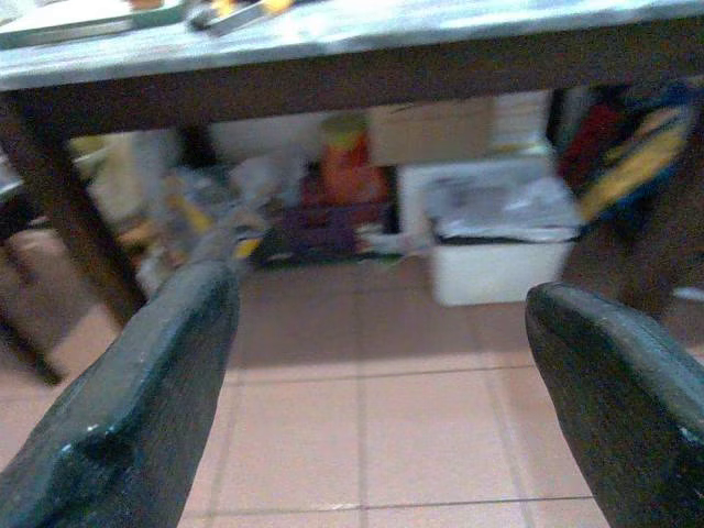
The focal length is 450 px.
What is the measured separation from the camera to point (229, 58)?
522 mm

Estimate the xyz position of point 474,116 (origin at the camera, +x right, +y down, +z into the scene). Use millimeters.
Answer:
(279, -353, 1055)

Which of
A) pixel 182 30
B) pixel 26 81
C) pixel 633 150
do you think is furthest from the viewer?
pixel 633 150

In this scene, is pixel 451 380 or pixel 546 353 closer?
pixel 546 353

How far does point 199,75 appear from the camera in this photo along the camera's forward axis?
562 millimetres

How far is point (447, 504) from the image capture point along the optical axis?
2.613 feet

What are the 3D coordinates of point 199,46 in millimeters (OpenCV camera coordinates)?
(-193, -268, 545)

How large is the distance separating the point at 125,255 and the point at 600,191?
3.431ft

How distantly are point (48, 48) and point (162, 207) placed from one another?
52.2cm

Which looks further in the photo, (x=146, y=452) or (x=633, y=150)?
(x=633, y=150)

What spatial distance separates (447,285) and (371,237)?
11.19 inches

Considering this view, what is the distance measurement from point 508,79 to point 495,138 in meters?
0.574

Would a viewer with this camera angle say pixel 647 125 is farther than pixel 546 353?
Yes

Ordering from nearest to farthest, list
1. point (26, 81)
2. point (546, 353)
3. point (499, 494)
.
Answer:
point (546, 353) → point (26, 81) → point (499, 494)

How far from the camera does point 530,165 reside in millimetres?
1108

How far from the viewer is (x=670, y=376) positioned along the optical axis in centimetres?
6.4

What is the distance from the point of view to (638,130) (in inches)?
37.42

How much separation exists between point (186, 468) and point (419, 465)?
33.99 inches

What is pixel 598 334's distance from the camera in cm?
7.6

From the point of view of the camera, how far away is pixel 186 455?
0.072 metres

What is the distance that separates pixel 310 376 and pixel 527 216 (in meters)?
0.599

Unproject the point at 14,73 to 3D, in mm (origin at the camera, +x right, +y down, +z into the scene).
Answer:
(-409, -230, 532)

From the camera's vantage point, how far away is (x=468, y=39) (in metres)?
0.525
